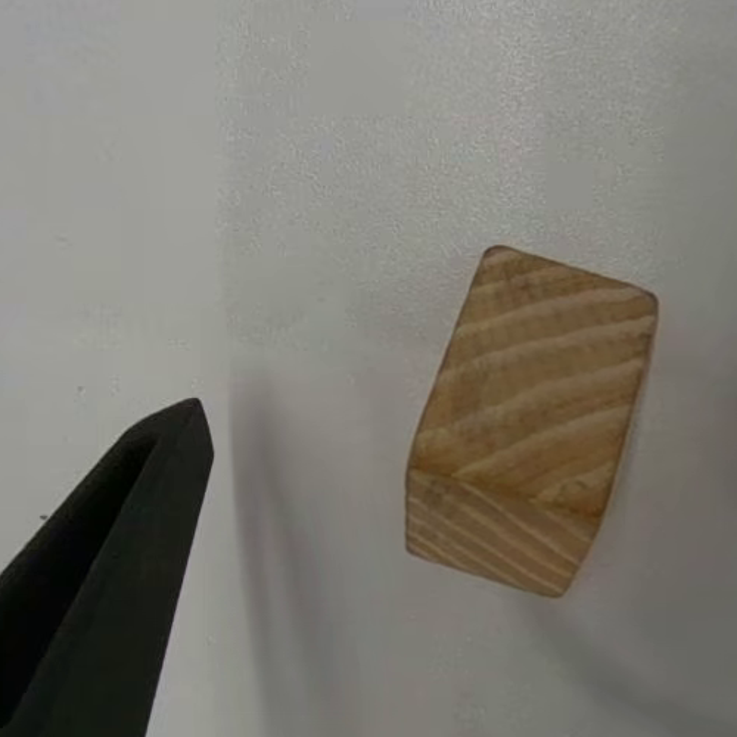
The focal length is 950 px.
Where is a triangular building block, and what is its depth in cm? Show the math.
Location: (526, 419)
Opposite edges: (430, 392), (626, 452)
Apparent size = √((626 - 430)² + (452 - 392)²) = 205 px
Physical size ≈ 2.6 cm
Depth = focal length × physical size / apparent size = 950 × 2.6 / 205 = 12.0 cm
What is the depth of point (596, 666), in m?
0.149
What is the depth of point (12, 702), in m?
0.082
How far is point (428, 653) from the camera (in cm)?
15.2
